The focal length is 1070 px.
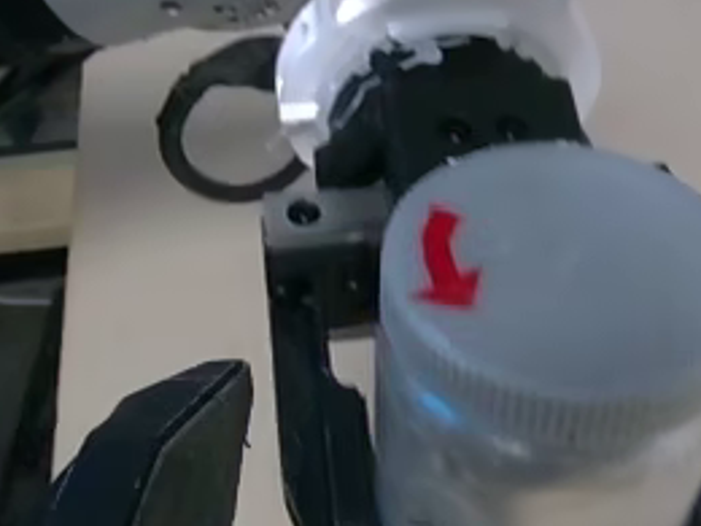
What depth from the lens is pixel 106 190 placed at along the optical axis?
1.604ft

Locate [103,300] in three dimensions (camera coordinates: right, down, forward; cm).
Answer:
(-9.8, 1.6, 44.0)

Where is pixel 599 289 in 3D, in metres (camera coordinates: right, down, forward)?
(0.032, 0.004, 0.133)

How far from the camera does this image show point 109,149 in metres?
0.51

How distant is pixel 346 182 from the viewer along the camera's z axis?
0.706 ft

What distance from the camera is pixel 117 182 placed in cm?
49.4

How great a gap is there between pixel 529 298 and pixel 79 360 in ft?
1.02

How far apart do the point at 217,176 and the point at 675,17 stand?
0.952 feet

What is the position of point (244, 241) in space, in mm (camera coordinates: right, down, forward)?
(-45, -8, 464)

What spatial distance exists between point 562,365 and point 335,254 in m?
0.08

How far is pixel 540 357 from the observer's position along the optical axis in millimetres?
126

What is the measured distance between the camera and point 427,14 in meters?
0.22

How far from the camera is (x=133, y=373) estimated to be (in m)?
0.41

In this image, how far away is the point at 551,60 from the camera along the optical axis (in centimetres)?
23.1

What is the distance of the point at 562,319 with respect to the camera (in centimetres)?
13.0
